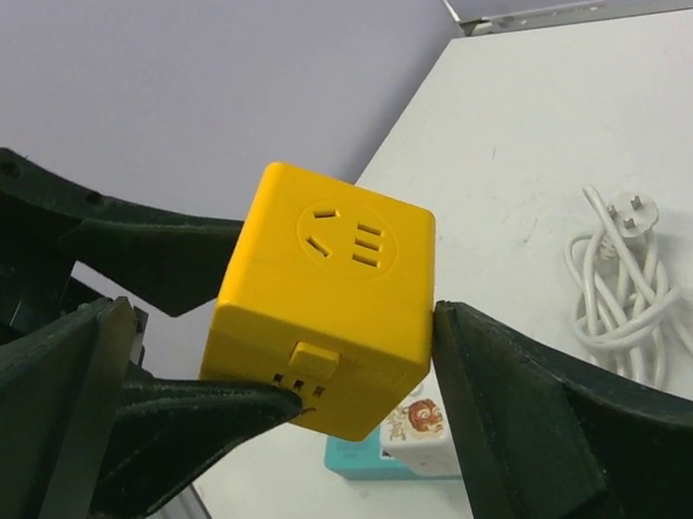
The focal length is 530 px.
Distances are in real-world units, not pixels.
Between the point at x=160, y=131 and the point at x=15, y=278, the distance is 0.449 m.
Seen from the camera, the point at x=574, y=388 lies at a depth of 0.087 m.
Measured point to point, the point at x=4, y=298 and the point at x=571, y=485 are 0.180 m apart.
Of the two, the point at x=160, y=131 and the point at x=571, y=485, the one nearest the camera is the point at x=571, y=485.
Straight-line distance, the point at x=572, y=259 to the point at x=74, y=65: 0.516 m.
